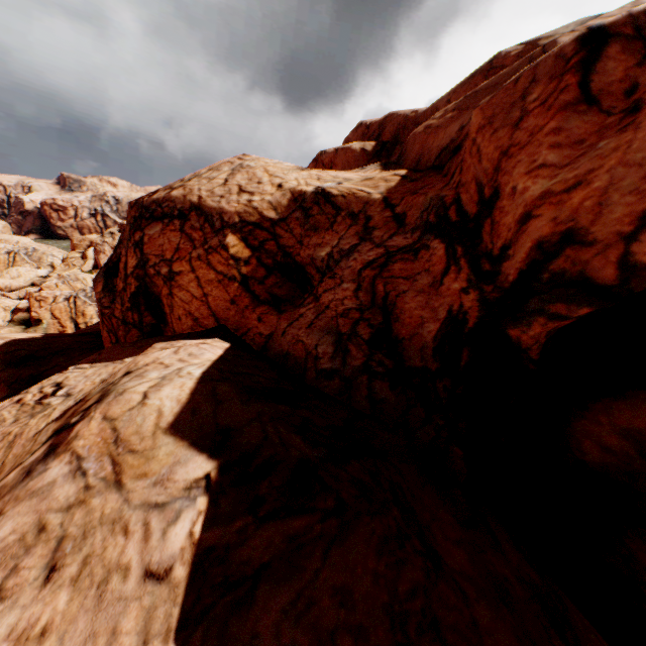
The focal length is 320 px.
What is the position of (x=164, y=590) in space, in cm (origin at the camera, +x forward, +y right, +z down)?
(381, -188, 316)

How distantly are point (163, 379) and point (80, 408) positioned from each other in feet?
6.24

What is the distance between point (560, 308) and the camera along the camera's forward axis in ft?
18.1

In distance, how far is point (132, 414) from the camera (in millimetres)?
6090

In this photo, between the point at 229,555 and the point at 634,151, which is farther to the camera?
the point at 634,151

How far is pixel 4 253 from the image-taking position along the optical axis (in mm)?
61406

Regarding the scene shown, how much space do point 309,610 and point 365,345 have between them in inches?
217

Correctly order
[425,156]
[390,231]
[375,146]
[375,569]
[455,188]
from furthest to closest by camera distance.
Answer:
[375,146], [425,156], [390,231], [455,188], [375,569]

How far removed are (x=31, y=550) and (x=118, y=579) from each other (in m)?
1.47

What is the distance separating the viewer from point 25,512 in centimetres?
478

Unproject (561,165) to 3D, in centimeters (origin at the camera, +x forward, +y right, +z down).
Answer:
(522, 386, -255)

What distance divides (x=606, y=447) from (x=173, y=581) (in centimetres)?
759

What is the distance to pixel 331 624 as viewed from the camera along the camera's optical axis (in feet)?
11.6

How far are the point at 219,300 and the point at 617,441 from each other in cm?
1035

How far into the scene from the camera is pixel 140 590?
3.84 metres

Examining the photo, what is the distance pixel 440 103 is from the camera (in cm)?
1786

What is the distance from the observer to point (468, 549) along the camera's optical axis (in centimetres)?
438

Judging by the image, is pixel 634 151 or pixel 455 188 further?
pixel 455 188

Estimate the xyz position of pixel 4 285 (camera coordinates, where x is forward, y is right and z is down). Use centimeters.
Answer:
(4622, -4557, -542)

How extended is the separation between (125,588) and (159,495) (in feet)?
3.60

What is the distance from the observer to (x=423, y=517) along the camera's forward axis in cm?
468

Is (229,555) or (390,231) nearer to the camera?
(229,555)

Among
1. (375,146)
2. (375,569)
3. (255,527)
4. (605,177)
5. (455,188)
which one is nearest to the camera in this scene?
(375,569)
